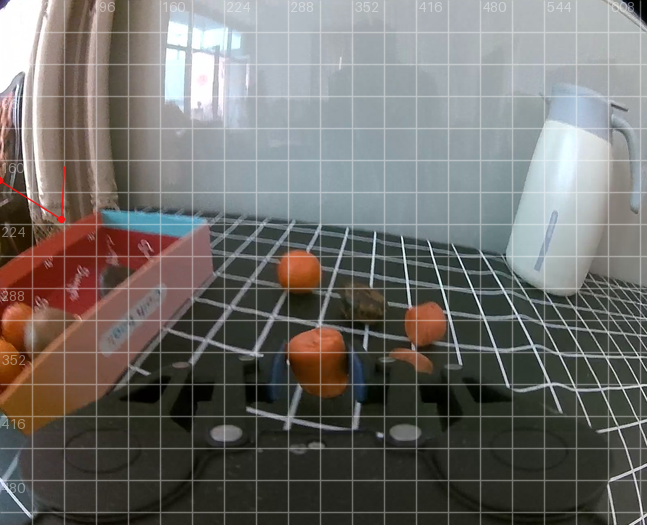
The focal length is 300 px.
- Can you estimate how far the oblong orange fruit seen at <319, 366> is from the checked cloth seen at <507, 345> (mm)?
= 202
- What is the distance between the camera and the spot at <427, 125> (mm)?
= 376
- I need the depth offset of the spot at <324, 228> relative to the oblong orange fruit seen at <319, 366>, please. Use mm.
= 312
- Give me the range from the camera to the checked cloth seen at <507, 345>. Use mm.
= 226
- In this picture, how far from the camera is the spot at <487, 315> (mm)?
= 266
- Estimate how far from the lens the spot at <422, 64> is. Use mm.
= 341
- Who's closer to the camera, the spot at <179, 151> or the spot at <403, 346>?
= spot at <403, 346>
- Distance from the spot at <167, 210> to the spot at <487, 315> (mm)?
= 488
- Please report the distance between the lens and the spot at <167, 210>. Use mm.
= 461
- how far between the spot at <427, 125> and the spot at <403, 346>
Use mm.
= 309
